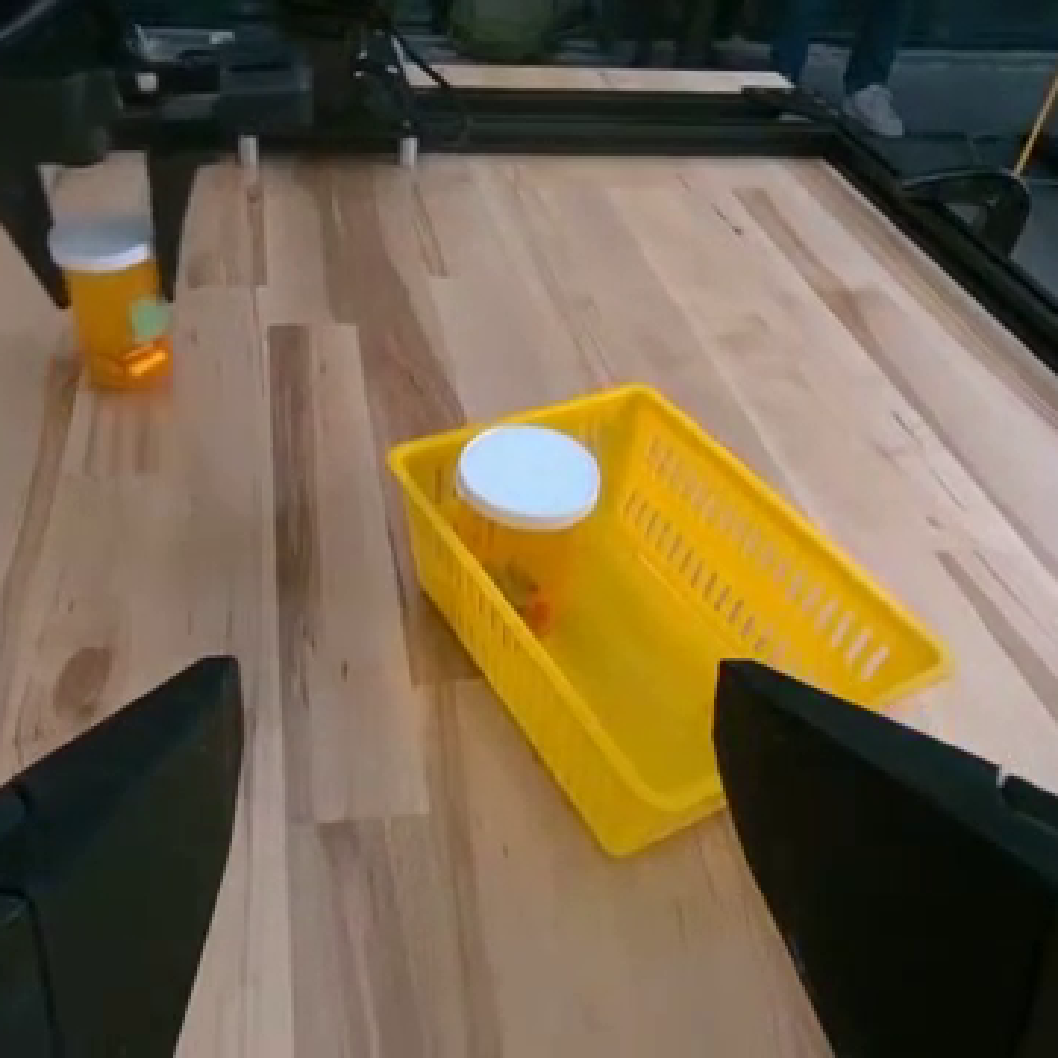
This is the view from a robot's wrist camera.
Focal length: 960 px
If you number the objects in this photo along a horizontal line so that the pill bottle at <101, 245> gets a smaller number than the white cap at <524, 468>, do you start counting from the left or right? Left.
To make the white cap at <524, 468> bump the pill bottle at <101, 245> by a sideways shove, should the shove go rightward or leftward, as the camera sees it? Leftward.
